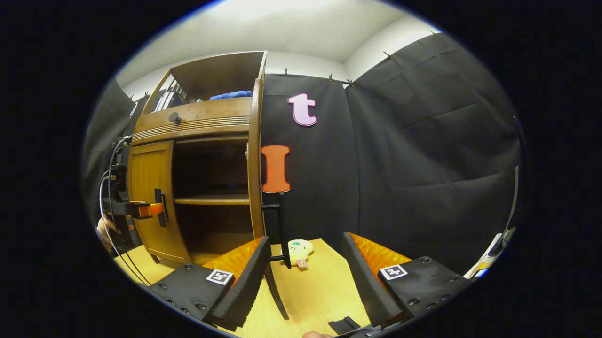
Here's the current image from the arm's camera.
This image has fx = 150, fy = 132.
* **the blue cloth seen at <231, 95> camera distance:** 45.4 cm
* **line length the small yellow plush toy seen at <297, 249> to the blue cloth seen at <231, 95>:** 79.6 cm
* **foreground pick, the point at <333, 133> vs the point at <192, 185>:** the point at <192, 185>
* **the point at <336, 89> vs the small yellow plush toy seen at <297, 249> depth delta:** 47.4 cm
* **the point at <295, 164> → the point at <336, 89> length:** 84.5 cm
* **the point at <376, 85>/the point at <210, 222> farther from lens:** the point at <376, 85>
* **the point at <295, 164> observed depth:** 93.5 cm
